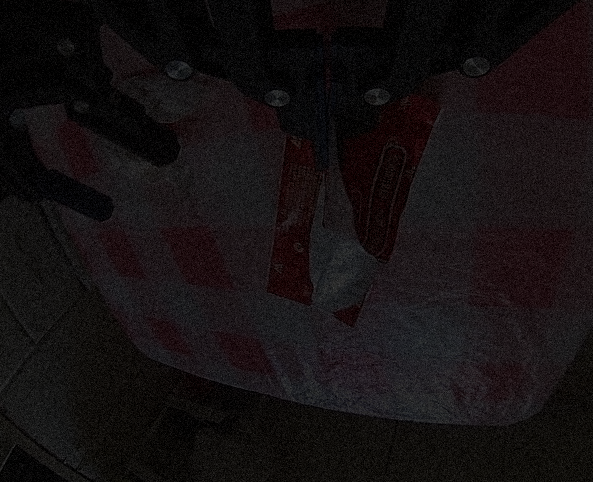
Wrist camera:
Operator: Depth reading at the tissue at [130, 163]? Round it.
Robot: Around 19 cm.
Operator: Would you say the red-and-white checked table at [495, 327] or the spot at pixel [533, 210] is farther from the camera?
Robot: The red-and-white checked table at [495, 327].
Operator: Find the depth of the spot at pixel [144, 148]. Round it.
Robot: Around 11 cm.
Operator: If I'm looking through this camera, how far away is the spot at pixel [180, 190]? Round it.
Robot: Around 20 cm.
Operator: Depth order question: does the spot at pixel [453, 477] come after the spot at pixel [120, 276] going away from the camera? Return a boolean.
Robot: True
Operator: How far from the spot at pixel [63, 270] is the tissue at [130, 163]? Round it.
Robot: Around 72 cm.
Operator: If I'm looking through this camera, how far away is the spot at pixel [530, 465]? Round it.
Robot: Around 57 cm.
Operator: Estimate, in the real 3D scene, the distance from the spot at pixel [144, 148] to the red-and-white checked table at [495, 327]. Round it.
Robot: Around 21 cm.
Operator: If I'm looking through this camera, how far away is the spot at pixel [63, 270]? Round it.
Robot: Around 68 cm.
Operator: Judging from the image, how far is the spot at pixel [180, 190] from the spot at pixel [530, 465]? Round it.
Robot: Around 111 cm.
